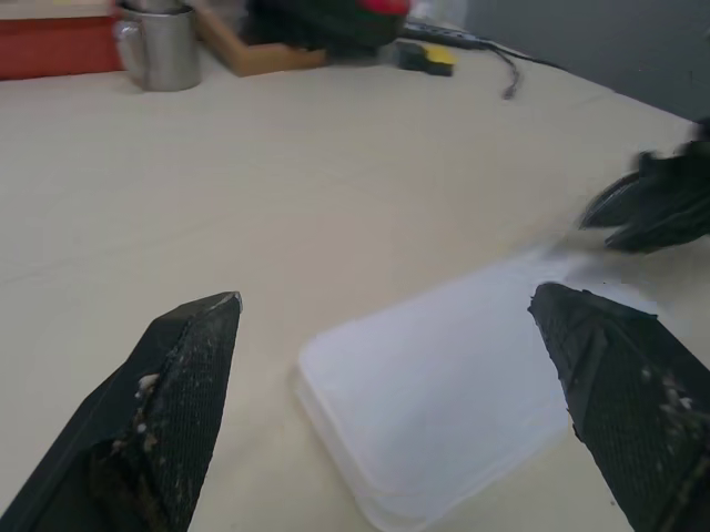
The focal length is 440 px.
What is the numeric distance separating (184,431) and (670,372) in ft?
0.244

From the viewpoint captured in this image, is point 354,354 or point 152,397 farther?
point 354,354

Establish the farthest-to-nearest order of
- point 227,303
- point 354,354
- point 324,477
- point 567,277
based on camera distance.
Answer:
point 567,277 > point 354,354 > point 324,477 > point 227,303

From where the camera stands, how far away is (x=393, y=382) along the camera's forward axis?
204mm

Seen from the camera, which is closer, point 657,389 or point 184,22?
point 657,389

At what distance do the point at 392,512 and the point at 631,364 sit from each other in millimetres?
127

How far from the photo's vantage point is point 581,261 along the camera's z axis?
11.99 inches

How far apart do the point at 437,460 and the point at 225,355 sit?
124 millimetres

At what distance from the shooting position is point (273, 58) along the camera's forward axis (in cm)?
50.3

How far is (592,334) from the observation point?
8.0 cm

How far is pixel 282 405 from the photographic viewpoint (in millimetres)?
194

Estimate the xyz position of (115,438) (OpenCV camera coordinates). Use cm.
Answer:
(-3.1, 2.2, 5.6)

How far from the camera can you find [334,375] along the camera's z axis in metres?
0.202

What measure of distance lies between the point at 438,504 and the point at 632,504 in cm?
11.4

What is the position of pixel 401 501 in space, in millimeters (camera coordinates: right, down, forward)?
(18, 89, 168)

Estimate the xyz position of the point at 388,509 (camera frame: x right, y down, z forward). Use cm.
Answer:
(1.3, 9.1, 16.6)

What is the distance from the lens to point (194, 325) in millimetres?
78

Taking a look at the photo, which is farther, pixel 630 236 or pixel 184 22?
pixel 184 22

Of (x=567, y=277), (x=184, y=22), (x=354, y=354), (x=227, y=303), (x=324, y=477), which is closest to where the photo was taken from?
(x=227, y=303)

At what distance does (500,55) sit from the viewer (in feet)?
2.310

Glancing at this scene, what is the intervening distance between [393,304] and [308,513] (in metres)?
0.113

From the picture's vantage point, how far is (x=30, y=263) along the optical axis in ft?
0.795

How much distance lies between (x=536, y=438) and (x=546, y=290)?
0.412 ft
